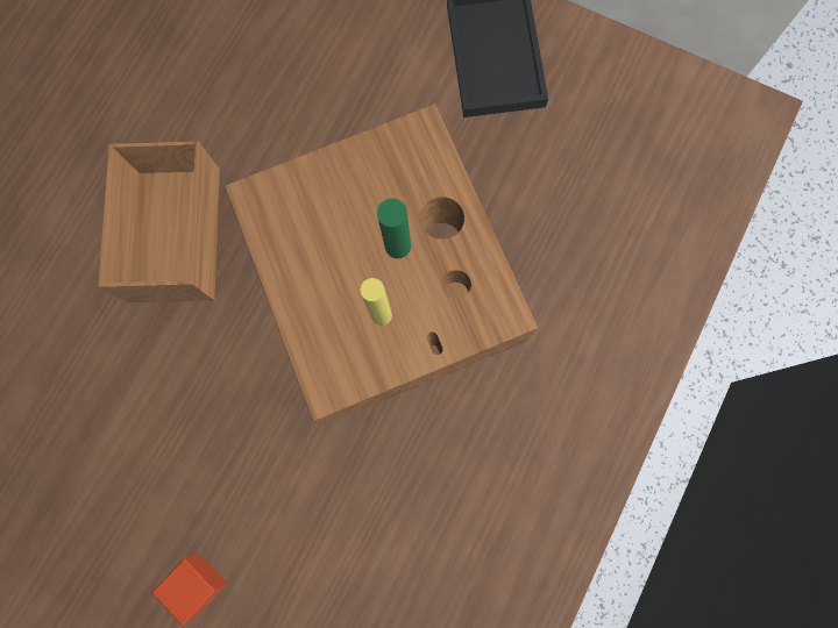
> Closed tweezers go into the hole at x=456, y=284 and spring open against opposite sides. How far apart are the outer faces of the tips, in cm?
around 1.9 centimetres
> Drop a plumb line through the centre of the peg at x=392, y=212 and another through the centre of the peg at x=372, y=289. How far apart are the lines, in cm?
around 4.7 centimetres
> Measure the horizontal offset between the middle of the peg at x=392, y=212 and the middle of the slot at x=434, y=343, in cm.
around 6.8 centimetres
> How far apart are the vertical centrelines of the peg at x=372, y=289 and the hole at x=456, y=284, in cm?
around 5.1 centimetres
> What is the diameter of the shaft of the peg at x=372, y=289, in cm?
around 1.3 centimetres
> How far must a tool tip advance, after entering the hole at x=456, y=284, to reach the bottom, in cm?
around 3.1 centimetres
